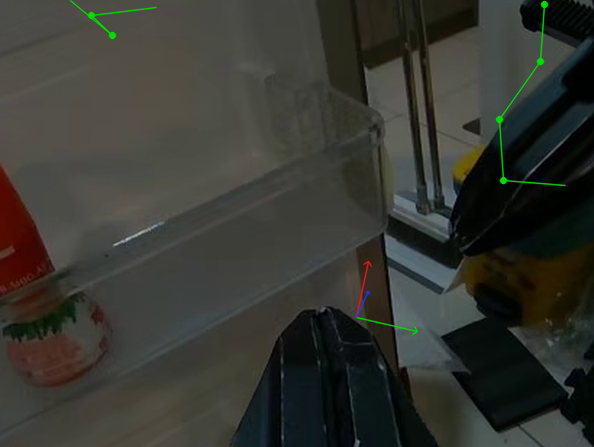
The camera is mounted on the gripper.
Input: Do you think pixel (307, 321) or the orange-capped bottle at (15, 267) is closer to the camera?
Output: pixel (307, 321)
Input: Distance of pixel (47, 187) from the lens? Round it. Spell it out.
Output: twelve inches
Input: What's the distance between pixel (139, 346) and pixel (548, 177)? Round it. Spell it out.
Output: seven inches
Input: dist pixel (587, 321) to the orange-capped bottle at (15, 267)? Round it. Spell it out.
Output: thirty-six inches
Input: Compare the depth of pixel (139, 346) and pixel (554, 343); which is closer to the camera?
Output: pixel (139, 346)
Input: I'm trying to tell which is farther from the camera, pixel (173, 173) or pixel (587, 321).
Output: pixel (587, 321)
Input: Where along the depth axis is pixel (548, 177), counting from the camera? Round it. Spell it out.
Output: seven inches
